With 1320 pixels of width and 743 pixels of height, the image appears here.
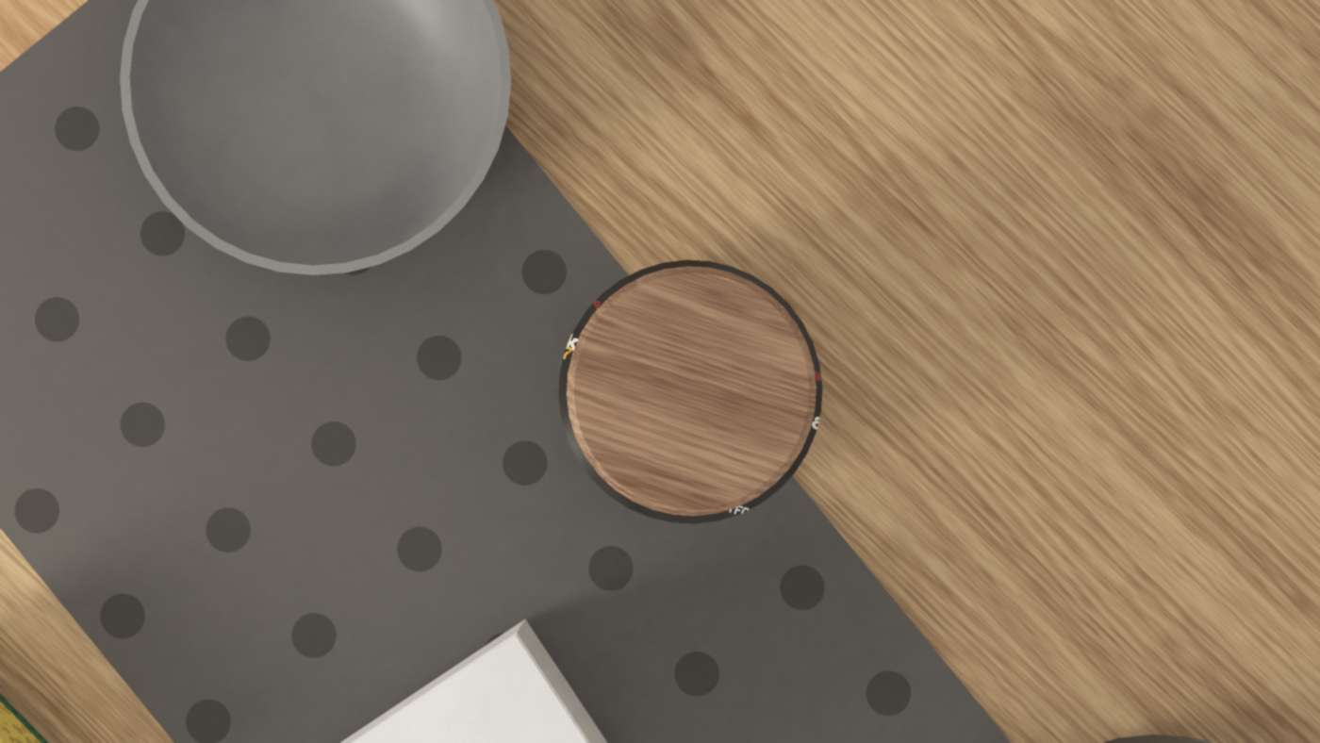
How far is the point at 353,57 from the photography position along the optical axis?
796mm

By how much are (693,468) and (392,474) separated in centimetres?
16.1

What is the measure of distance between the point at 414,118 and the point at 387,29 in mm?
30

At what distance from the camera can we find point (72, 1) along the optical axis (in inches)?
62.07

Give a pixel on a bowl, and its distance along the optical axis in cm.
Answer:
[315, 121], 79.5 cm

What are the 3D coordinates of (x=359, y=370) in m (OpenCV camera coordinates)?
(-0.096, 0.000, 0.798)

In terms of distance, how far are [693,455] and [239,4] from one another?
0.770 ft

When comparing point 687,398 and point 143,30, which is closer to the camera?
point 687,398

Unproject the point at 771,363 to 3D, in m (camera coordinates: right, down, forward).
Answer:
(0.030, -0.002, 0.668)

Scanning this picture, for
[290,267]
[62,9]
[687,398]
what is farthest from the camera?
[62,9]

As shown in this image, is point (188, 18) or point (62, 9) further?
point (62, 9)

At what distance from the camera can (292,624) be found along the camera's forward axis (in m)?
0.796

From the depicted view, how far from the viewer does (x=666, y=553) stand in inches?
31.37

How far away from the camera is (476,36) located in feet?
2.557

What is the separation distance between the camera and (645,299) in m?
0.668

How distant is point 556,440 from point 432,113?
11.2 cm

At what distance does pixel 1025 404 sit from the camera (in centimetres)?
79.9

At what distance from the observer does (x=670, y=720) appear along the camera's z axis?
796 mm
